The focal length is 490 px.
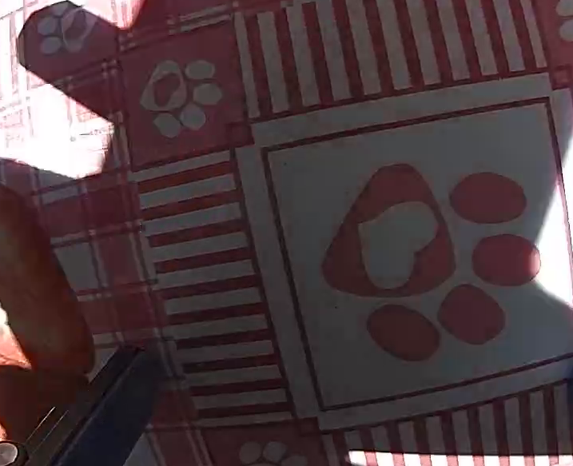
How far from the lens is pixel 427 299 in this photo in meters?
0.102

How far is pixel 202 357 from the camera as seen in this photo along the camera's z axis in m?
0.111

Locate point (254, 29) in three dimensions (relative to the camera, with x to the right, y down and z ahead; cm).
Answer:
(-0.8, -4.3, 9.9)

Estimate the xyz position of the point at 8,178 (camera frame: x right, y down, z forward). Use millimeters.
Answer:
(-72, -12, 112)

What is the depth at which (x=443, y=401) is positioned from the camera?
0.104 meters

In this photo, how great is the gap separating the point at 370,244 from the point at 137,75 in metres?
0.063

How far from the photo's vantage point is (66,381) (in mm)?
111

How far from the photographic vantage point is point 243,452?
11.3 cm

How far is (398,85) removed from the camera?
0.316 feet

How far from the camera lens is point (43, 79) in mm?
108

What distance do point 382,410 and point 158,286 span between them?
0.058 meters

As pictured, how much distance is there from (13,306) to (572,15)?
14.8 cm

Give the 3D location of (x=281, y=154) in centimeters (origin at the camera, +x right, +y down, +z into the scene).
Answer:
(-0.1, -1.6, 10.2)

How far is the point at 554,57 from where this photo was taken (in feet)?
0.295

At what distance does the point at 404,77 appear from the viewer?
0.315 feet

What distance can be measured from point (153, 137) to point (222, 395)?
6.0 cm
